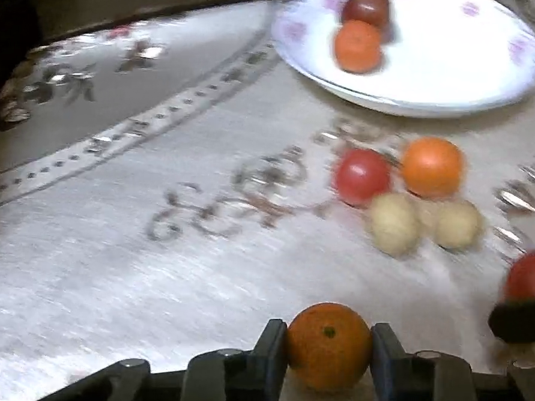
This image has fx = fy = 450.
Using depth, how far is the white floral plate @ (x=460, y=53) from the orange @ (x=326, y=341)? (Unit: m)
Approximately 0.252 meters
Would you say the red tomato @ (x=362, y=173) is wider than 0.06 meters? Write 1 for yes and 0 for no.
0
